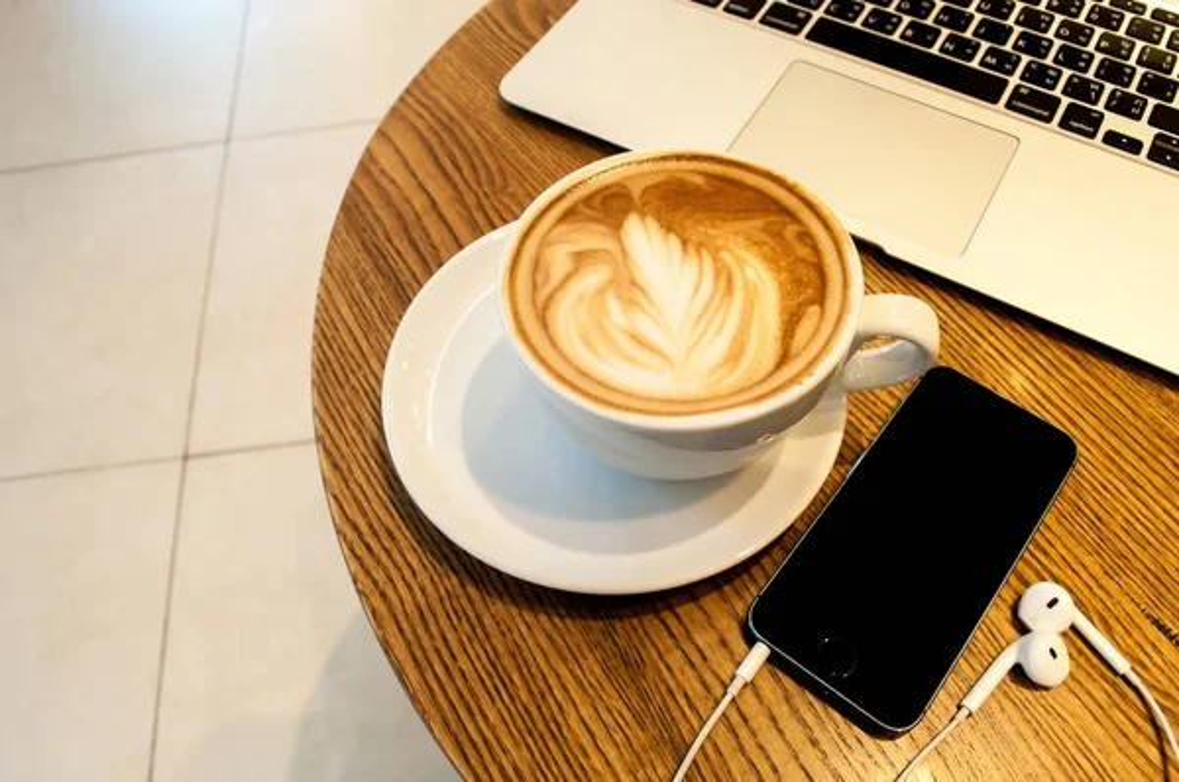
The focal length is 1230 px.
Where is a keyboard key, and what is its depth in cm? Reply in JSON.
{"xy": [908, 59], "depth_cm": 54.3}
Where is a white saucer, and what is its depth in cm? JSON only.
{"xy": [551, 474], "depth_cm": 42.8}
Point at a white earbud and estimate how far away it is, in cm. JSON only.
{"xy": [1062, 617], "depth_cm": 40.7}
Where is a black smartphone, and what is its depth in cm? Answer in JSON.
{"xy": [914, 549], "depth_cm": 41.7}
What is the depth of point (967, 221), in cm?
49.3
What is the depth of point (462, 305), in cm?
45.7
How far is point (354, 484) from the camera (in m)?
0.442
